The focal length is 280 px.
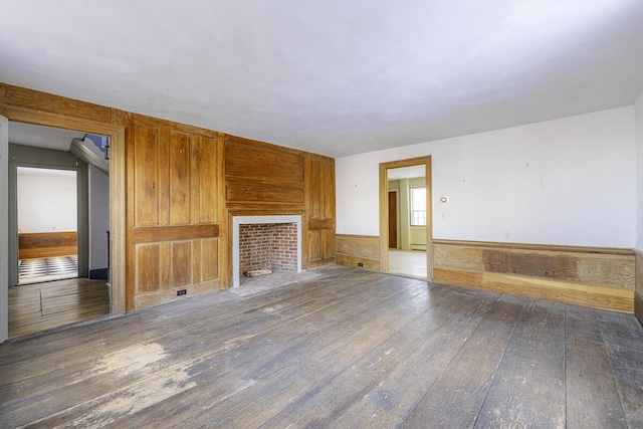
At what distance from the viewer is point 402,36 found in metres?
1.98

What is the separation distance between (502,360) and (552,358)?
43 centimetres

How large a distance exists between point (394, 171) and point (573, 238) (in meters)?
4.68

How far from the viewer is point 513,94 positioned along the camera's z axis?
299cm

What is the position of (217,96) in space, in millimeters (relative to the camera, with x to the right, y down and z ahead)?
(-1142, -1291, 3021)

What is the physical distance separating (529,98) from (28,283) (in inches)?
314

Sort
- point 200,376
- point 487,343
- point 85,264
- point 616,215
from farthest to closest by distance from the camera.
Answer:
point 85,264
point 616,215
point 487,343
point 200,376

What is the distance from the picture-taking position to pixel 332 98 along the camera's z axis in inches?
121

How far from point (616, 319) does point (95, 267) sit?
25.7 ft

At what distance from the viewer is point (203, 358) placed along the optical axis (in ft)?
7.58

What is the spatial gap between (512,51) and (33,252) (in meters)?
11.2

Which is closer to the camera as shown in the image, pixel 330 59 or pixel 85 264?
pixel 330 59

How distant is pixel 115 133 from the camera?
3373 millimetres

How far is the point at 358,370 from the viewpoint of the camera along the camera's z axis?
2.11 m

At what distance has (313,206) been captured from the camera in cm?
595

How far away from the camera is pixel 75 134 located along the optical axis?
4199mm

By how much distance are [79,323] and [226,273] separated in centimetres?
179

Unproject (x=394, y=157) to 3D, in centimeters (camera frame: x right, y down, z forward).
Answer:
(143, -112, 538)

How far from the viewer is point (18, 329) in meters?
2.92

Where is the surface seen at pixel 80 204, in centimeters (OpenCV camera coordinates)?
(-464, -19, 530)

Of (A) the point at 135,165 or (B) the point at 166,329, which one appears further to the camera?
(A) the point at 135,165

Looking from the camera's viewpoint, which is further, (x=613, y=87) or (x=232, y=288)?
(x=232, y=288)

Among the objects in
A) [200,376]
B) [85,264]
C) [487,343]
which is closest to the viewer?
[200,376]
